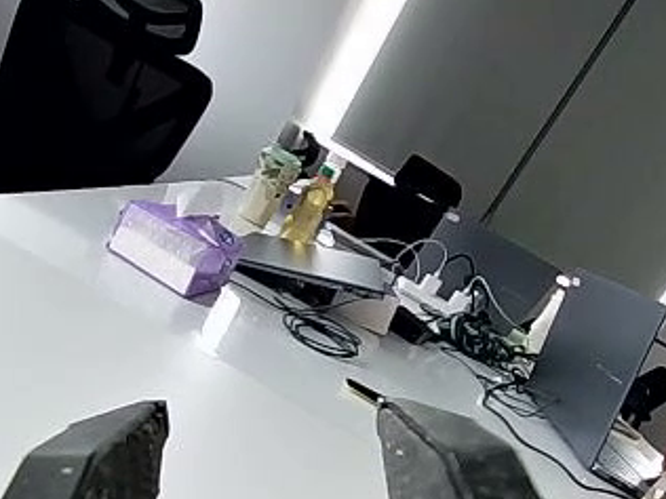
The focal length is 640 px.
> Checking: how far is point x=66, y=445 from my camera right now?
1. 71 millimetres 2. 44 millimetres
1
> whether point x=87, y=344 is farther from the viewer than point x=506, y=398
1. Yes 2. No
2
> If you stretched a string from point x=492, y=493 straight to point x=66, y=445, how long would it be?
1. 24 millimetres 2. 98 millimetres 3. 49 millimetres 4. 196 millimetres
3
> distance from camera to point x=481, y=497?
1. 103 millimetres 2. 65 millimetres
2
